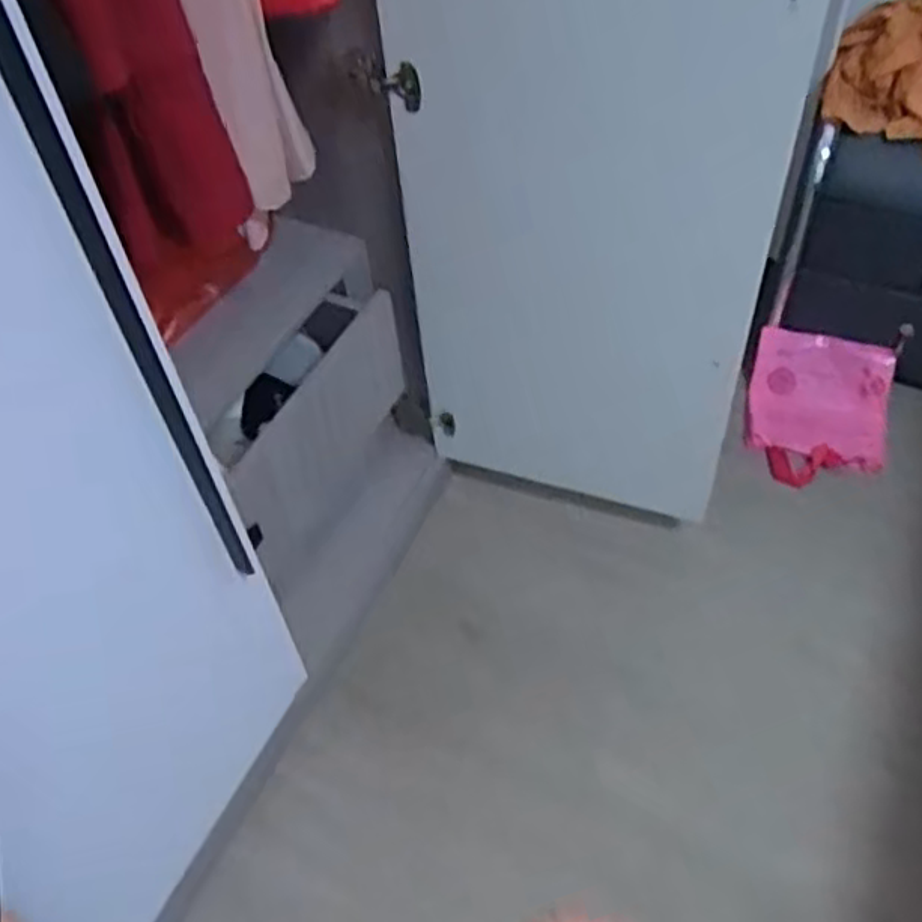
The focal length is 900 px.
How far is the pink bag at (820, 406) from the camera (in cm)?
151.9
